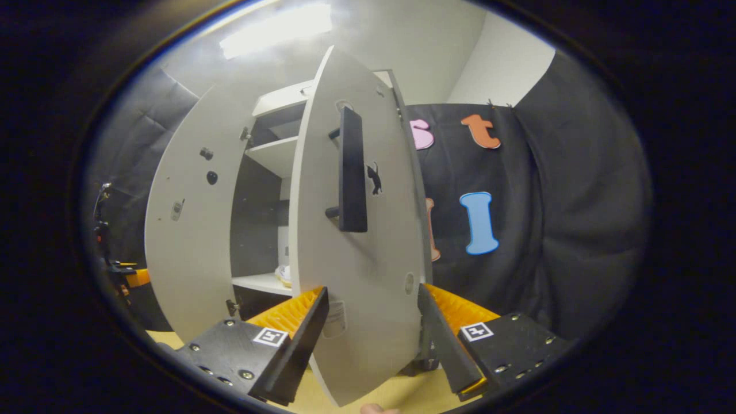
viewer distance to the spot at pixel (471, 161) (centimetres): 77
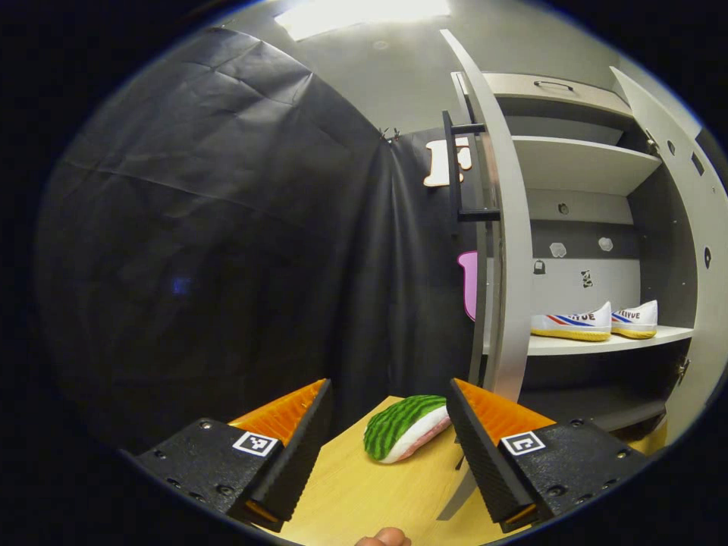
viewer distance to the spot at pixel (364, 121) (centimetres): 92
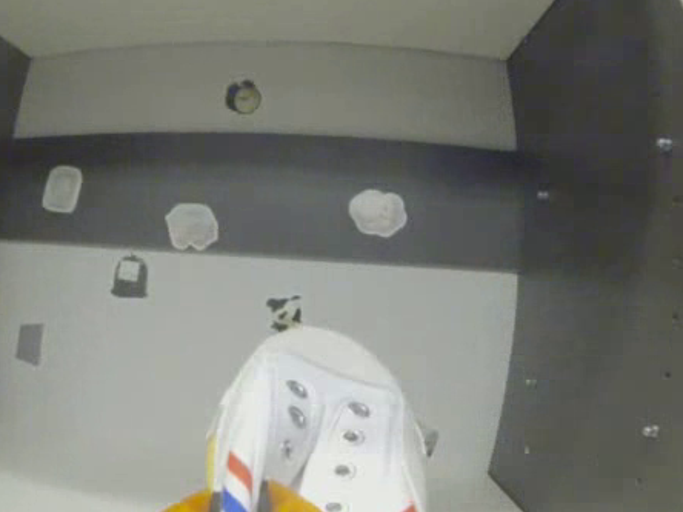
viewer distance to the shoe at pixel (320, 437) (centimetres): 16
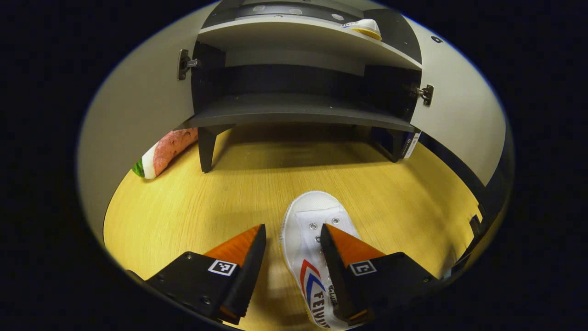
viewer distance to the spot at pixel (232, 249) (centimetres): 9
